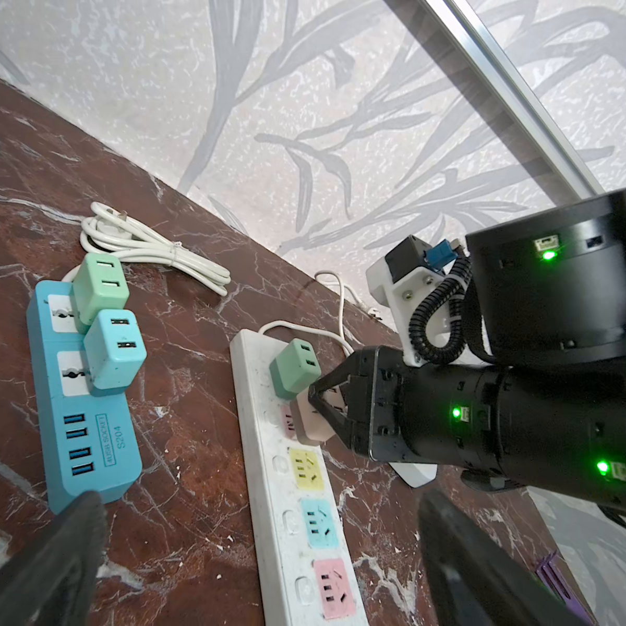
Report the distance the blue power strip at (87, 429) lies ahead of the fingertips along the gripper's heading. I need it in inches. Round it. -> 4
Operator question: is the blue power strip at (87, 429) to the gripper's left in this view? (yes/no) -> yes
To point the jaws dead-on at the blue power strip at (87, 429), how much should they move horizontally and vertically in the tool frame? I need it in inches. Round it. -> left 4, down 3
